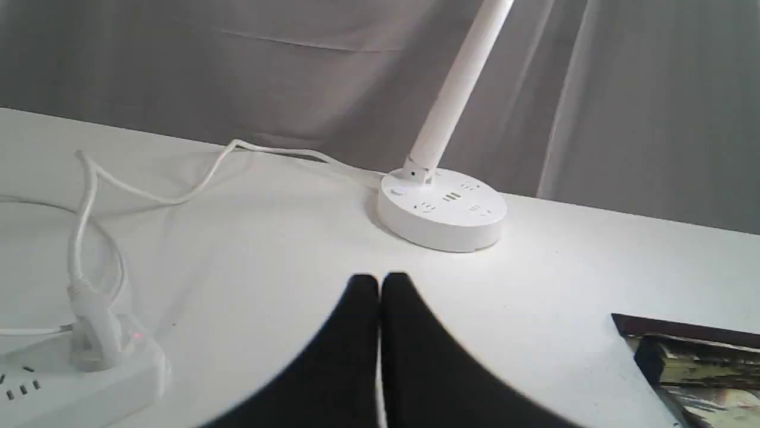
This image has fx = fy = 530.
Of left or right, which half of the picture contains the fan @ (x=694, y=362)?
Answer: right
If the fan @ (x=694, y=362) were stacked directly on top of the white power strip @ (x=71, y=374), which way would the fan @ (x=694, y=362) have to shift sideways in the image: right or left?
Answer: left
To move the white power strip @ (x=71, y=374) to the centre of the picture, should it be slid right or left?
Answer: right
